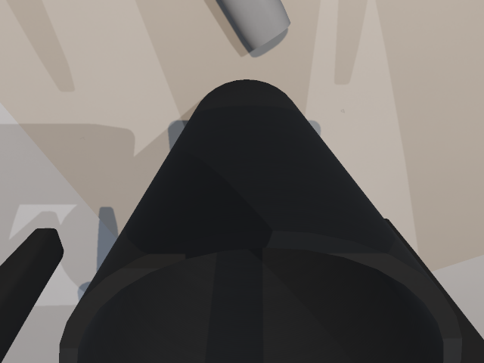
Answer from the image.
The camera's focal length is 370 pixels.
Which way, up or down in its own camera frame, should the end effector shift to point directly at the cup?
down
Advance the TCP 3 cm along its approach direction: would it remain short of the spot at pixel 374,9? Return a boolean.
true
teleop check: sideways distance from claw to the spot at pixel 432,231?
right by 11.0 cm
